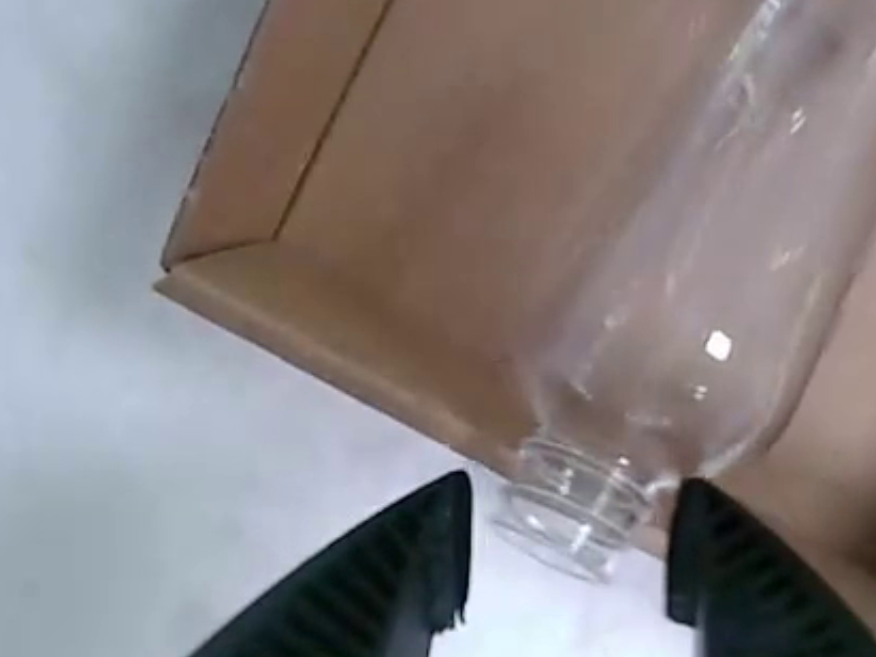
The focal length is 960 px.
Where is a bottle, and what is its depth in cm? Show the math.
Location: (672, 365)
Edge pixels: (630, 161), (851, 276)
Apparent span = sqrt((851 - 630)^2 + (276 - 161)^2) = 249 px
Real span: about 4.9 cm
Depth = focal length * real span / apparent span = 960 * 4.9 / 249 = 18.9 cm
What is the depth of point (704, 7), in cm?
18.5
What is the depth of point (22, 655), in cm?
21.2
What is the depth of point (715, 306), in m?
0.183
